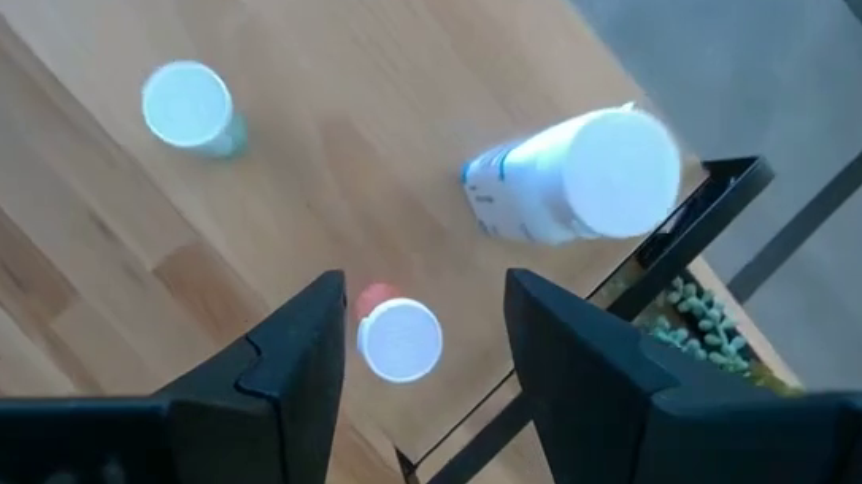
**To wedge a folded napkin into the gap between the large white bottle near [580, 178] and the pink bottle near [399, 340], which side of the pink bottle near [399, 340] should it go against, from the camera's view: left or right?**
right

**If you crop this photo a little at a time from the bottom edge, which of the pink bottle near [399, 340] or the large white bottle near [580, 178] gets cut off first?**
the pink bottle

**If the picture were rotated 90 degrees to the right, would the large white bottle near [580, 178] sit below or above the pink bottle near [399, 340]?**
below

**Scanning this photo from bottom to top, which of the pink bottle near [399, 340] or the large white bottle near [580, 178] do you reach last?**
the large white bottle

